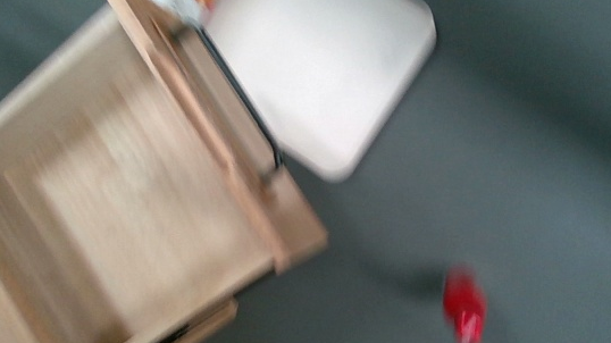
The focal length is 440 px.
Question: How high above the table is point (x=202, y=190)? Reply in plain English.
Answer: Its height is 26.2 centimeters.

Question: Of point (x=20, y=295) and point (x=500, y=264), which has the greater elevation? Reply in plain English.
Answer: Point (x=20, y=295) is higher.

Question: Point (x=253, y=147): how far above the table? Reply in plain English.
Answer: It's 26.4 centimeters up.

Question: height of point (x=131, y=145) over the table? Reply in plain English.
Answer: It's 26.2 centimeters up.

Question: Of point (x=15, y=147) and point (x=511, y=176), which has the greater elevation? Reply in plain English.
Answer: Point (x=15, y=147) is higher.

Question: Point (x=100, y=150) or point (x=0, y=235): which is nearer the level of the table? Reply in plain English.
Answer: It's point (x=100, y=150).

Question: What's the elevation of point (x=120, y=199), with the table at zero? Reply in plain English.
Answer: It's 26.2 centimeters up.

